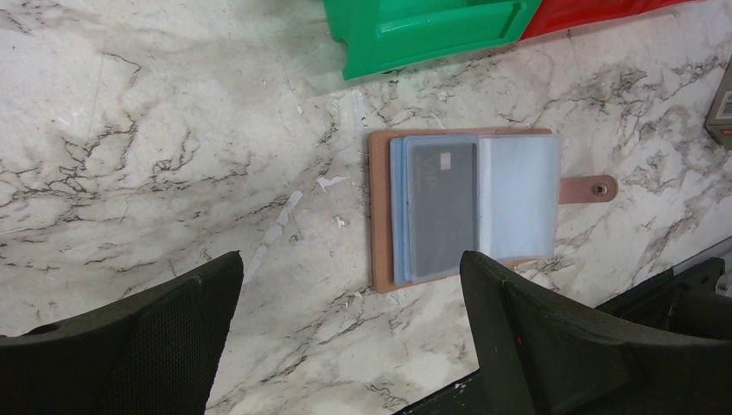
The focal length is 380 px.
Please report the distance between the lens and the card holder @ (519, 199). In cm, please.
27.2 cm

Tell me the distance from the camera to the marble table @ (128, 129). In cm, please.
18.1 cm

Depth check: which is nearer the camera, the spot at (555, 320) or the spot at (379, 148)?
the spot at (555, 320)

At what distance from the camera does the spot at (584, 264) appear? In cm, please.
34.0 cm

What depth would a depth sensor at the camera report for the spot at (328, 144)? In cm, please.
22.4 cm

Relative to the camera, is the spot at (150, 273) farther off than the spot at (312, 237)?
no

